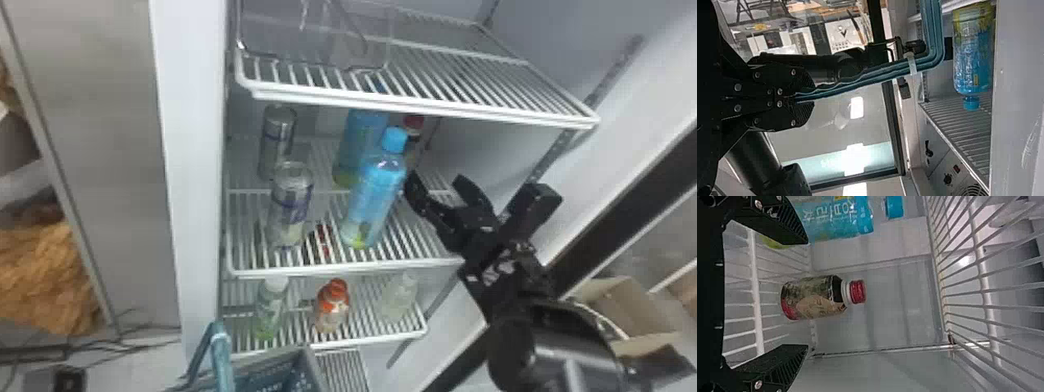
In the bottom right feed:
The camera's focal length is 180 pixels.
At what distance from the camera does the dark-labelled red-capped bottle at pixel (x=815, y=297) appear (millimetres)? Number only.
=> 261
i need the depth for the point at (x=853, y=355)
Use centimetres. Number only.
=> 35.7
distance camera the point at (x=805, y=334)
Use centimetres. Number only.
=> 36.0
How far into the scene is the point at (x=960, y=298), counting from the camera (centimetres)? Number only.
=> 36.4
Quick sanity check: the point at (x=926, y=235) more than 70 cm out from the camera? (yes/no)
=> No.
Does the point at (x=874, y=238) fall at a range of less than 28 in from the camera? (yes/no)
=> Yes.
